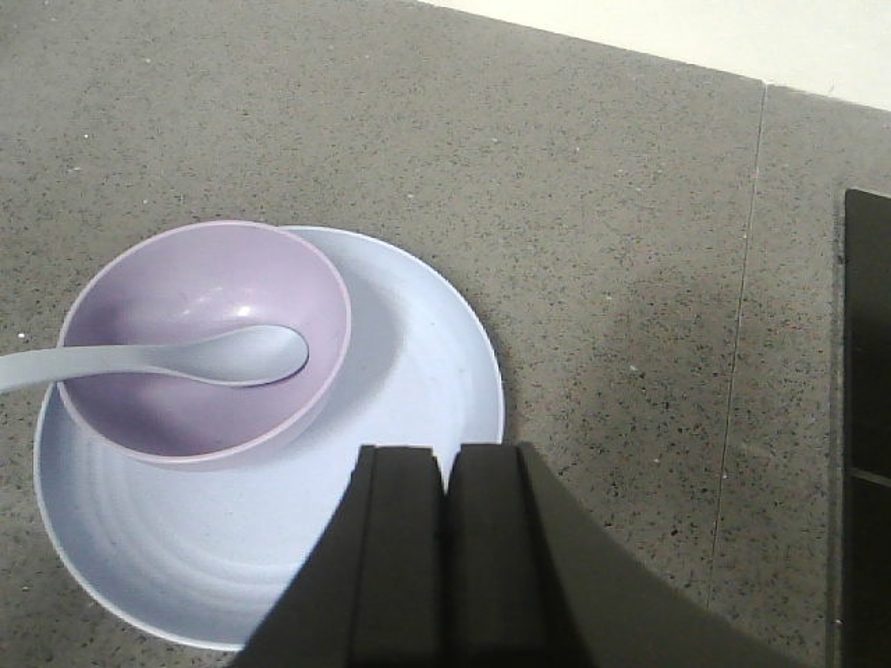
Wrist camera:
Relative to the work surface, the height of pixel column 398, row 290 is 0.6 in.
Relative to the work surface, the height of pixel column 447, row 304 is 0.9 in.
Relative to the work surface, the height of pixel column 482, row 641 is 10.1 in.
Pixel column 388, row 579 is 9.9 in above the work surface.
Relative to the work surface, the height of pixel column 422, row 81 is 0.0 in.
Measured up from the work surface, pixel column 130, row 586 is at 0.7 in.
